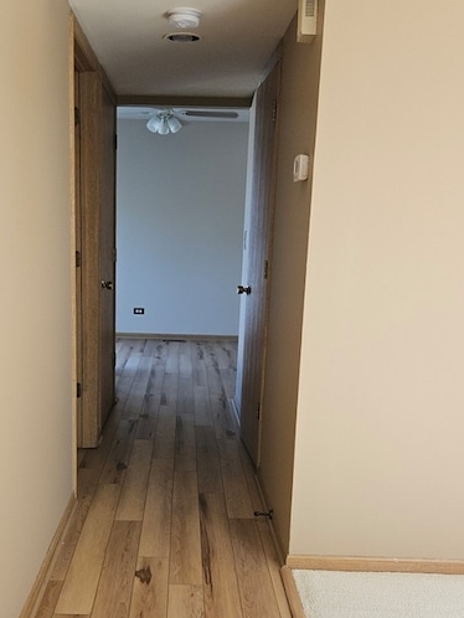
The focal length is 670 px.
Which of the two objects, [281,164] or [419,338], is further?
[281,164]

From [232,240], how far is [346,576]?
5.84 m

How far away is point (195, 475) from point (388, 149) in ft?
6.52

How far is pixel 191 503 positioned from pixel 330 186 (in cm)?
166

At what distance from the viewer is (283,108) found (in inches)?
130

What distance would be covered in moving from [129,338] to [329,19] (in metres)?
6.03

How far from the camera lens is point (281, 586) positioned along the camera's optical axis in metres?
2.53

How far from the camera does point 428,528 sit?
2706mm

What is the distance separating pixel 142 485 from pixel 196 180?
5210 mm

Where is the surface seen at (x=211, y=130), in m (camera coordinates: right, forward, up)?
(-0.25, 8.00, 2.03)

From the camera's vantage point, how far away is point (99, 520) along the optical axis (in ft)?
9.81

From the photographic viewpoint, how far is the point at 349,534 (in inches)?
106

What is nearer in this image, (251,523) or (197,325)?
(251,523)

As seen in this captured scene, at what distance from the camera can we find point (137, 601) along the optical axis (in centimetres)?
234

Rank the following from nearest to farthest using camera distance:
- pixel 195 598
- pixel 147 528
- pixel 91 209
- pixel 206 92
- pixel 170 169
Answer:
pixel 195 598 < pixel 147 528 < pixel 91 209 < pixel 206 92 < pixel 170 169

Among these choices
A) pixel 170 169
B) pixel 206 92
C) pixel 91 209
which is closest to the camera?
pixel 91 209

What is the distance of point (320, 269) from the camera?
8.42ft

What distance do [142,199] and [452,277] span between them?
586 centimetres

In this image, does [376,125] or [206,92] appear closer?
[376,125]

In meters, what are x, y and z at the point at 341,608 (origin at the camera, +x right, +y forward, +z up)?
(0.40, 2.38, -1.08)

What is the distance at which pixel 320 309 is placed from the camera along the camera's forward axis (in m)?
2.58

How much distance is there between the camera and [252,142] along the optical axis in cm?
464

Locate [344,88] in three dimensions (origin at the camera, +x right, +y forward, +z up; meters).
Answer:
(0.39, 2.49, 0.76)
